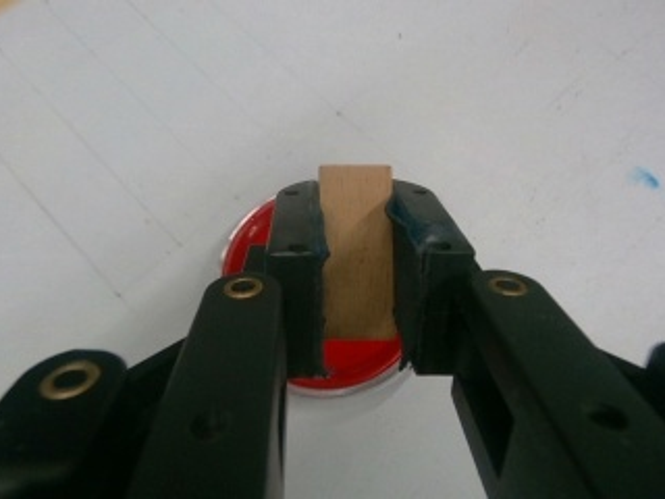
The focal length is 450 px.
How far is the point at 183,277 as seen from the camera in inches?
6.94

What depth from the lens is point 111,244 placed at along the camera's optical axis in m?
0.18

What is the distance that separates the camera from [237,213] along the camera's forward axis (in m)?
0.19

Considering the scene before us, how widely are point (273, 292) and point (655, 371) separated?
59 mm

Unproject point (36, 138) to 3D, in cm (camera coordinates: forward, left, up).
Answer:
(19.3, 12.9, 4.8)

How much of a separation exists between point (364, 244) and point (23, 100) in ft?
0.61

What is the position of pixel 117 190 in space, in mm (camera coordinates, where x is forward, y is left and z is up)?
(187, 90, 25)

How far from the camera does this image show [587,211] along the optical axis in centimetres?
19.1

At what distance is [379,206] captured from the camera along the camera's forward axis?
10.2 cm

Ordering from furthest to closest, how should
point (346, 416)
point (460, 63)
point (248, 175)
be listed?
point (460, 63), point (248, 175), point (346, 416)

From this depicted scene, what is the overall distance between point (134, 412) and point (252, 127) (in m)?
0.15

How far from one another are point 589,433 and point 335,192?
6.8 cm

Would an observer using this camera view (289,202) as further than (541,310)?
Yes

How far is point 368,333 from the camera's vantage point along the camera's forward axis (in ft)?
0.33

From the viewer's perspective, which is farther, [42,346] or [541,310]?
[42,346]

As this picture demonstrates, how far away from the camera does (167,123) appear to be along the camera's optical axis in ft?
0.65

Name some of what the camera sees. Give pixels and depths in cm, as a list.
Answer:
- small wooden block (360,238): 10.2 cm
- shallow red dish (246,233): 16.7 cm

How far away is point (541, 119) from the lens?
0.20 m
